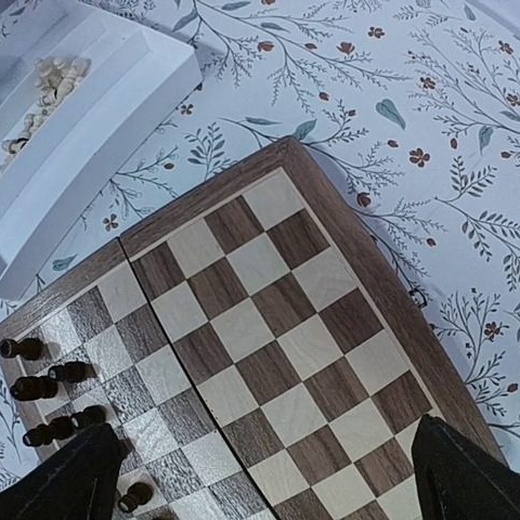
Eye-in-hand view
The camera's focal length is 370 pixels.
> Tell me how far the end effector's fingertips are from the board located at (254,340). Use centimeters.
13 cm
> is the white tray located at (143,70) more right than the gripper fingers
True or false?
False
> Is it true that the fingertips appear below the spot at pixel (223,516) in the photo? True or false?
False
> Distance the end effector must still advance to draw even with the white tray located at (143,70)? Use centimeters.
29 cm
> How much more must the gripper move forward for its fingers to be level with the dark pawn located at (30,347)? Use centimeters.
11 cm
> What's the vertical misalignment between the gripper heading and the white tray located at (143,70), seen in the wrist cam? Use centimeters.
Up: 12 cm
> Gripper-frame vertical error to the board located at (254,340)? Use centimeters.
Down: 5 cm
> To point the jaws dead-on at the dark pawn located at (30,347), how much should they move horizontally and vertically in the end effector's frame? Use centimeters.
Left: 16 cm, down: 7 cm
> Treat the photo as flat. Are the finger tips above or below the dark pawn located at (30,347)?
Below
